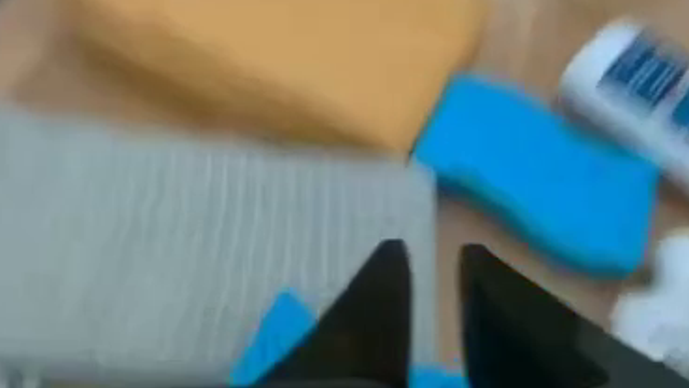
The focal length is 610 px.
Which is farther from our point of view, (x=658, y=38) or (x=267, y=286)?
(x=658, y=38)

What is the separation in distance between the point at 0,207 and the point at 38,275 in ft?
0.100

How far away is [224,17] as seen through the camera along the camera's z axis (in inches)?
9.52

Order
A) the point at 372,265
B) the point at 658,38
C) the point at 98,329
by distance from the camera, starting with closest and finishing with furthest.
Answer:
the point at 372,265
the point at 98,329
the point at 658,38

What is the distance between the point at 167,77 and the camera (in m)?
0.250

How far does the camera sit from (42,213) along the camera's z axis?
20.6 cm

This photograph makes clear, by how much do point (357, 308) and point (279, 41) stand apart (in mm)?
185

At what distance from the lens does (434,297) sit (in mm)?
204

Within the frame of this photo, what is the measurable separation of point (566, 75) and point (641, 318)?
11.0 cm

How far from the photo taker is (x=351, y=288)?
8.4cm

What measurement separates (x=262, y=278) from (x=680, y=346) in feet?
0.475

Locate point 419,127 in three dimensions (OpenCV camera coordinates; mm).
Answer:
(31, -27, 246)

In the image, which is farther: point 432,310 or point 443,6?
point 443,6

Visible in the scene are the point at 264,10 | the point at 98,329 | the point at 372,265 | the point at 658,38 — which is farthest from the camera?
the point at 658,38

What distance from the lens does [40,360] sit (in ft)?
0.602

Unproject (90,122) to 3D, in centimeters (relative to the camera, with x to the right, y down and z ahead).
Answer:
(-9.6, -2.8, 23.4)

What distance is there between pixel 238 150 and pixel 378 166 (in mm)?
53

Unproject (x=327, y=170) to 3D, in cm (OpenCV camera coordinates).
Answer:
(-0.6, -0.9, 22.4)

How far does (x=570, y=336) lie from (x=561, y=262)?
16.8 centimetres

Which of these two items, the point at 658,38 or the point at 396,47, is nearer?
the point at 396,47

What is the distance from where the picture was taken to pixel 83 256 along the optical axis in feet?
0.652

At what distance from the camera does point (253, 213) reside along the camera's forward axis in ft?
0.700

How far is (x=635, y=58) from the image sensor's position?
25.7 cm
